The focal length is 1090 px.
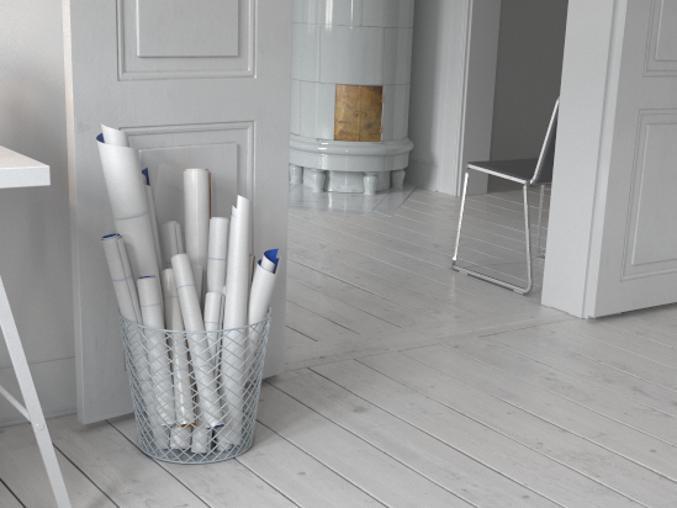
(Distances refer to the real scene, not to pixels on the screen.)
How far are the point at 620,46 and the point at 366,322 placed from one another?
1289mm

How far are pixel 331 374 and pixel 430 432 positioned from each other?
0.52 meters

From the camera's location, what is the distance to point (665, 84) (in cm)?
389

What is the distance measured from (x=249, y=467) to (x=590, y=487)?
32.5 inches

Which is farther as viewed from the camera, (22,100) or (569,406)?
(569,406)

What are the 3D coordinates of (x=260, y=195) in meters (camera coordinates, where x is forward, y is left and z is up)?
(3.06, 0.21, 0.16)

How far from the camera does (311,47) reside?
6233mm

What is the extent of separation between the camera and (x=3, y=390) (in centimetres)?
240

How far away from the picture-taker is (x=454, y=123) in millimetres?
6432

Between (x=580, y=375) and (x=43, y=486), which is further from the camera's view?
(x=580, y=375)

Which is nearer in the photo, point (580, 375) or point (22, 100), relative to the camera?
point (22, 100)

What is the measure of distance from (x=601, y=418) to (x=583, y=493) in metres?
0.52

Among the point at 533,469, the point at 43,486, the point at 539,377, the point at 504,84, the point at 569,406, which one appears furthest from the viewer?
the point at 504,84

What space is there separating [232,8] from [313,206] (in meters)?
3.13

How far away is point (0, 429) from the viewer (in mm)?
2822

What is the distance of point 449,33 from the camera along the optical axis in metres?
6.39

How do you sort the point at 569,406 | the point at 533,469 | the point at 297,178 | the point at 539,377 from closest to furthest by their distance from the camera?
the point at 533,469, the point at 569,406, the point at 539,377, the point at 297,178

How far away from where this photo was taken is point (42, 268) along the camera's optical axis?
2.83 metres

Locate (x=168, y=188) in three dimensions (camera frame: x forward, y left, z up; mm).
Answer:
(2847, 436, 167)

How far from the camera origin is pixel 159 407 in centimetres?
261

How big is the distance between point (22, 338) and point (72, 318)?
0.45ft

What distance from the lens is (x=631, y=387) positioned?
3298 mm

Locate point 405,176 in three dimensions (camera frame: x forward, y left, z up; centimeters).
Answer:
(688, -42, 48)
